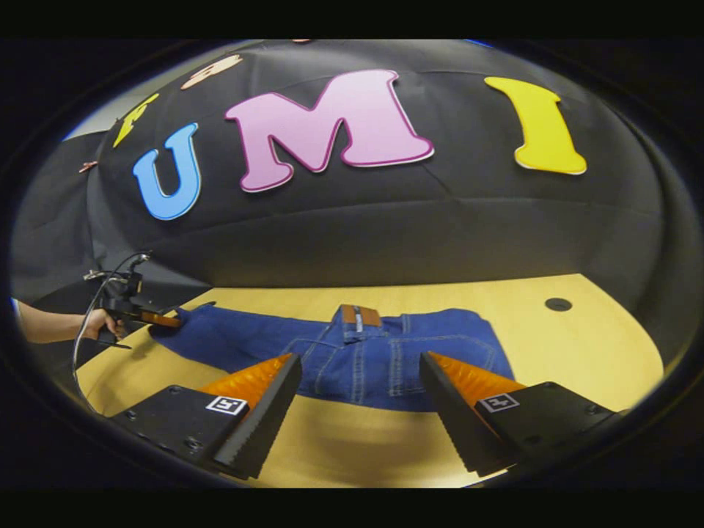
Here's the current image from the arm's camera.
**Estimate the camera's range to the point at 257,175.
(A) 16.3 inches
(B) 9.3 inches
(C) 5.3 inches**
A

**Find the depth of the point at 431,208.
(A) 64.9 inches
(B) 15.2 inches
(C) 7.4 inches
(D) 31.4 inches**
B

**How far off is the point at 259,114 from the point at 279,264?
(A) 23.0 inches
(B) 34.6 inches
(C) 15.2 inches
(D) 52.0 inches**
C

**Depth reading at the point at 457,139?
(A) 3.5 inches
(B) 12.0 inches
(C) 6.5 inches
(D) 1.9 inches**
B

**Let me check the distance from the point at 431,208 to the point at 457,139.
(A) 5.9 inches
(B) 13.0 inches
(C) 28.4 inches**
A

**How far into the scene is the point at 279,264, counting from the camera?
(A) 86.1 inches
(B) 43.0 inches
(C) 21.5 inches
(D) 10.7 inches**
C

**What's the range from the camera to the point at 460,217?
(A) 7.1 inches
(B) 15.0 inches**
B

